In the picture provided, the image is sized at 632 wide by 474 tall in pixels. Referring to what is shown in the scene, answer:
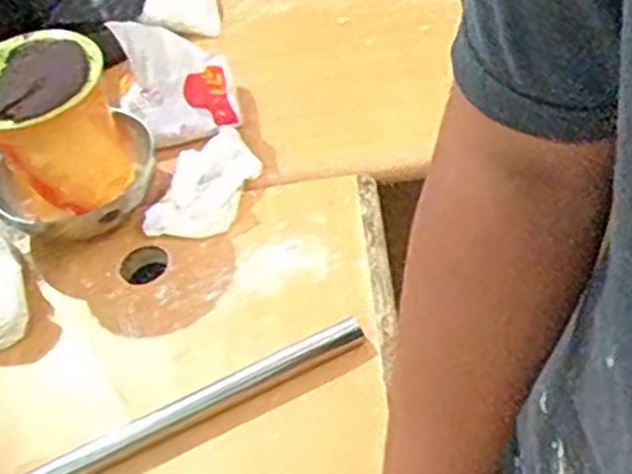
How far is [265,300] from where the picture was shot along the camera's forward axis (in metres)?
0.764

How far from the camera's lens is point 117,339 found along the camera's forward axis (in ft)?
2.487

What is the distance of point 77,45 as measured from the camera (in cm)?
77.4

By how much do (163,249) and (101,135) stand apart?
0.129 m

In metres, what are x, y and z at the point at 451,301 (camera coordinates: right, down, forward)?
(0.064, 0.030, 0.383)

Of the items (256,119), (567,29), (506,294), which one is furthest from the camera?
(256,119)

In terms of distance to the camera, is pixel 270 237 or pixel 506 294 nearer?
pixel 506 294

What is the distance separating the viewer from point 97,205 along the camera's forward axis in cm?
83.7

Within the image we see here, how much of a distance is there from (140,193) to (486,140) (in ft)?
1.730

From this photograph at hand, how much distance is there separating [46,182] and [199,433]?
0.295 m

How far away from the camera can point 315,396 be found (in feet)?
2.289

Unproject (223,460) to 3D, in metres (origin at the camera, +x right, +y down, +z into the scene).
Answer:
(-0.076, 0.185, 0.671)

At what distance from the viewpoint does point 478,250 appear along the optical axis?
37.4 centimetres

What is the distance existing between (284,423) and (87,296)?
0.822 feet

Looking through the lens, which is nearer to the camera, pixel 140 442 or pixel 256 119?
pixel 140 442

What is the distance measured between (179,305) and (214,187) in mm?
139

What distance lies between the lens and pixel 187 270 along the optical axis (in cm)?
80.6

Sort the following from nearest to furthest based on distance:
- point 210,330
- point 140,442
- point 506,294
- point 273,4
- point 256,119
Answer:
point 506,294 < point 140,442 < point 210,330 < point 256,119 < point 273,4

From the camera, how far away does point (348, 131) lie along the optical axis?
35.81 inches

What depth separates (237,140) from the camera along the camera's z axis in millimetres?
891

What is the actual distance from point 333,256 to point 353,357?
119mm

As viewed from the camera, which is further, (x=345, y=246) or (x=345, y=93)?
(x=345, y=93)

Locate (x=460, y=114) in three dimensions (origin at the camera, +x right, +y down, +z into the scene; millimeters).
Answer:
(66, -56, 371)
